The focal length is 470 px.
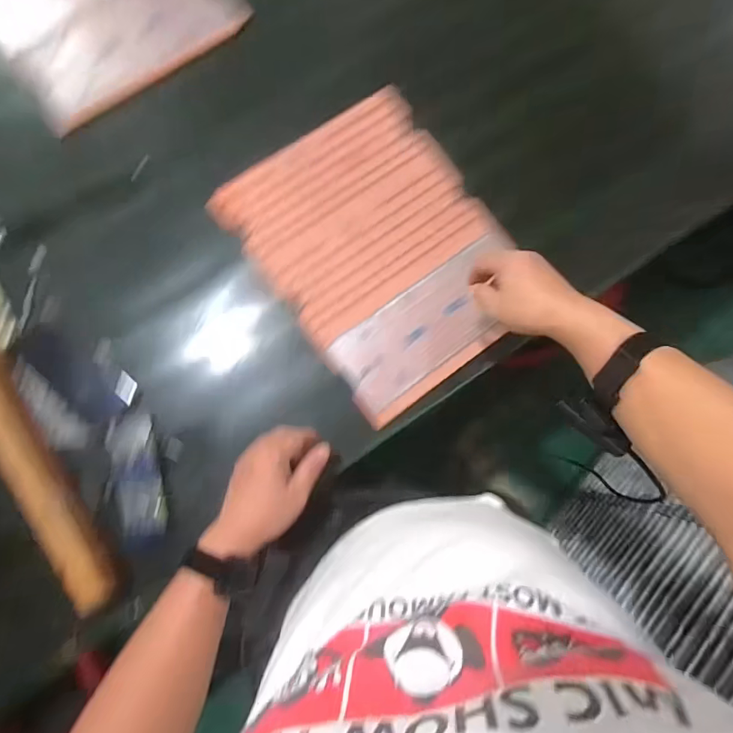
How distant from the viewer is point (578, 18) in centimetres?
96.4

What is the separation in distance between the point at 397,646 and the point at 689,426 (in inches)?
9.49

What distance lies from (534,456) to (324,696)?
106.6 cm

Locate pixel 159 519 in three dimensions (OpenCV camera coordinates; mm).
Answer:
(-243, 179, 546)

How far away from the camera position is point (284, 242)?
0.617m

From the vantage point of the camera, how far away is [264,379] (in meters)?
0.591

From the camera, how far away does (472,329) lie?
2.011 ft

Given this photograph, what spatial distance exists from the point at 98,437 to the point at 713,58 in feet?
3.828

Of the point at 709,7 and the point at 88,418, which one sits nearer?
the point at 88,418

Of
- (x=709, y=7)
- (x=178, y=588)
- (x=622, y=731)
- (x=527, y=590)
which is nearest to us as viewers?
(x=622, y=731)

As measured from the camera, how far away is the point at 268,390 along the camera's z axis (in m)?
0.590

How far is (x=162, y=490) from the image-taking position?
553 millimetres

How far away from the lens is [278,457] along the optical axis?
442mm

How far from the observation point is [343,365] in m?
0.596

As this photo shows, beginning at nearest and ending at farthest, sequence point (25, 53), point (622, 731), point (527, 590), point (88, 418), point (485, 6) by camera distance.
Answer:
1. point (622, 731)
2. point (527, 590)
3. point (88, 418)
4. point (25, 53)
5. point (485, 6)

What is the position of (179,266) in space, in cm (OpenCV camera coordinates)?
(-24.8, -13.3, 62.0)

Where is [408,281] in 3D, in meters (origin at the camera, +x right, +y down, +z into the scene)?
(0.056, -0.112, 0.617)

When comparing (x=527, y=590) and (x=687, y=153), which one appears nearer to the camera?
(x=527, y=590)

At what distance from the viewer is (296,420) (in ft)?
1.924

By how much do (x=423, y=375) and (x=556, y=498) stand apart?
0.779 metres

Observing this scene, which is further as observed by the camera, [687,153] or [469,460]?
[469,460]

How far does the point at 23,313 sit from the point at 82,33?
403mm

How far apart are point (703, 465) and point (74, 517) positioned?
0.613 m
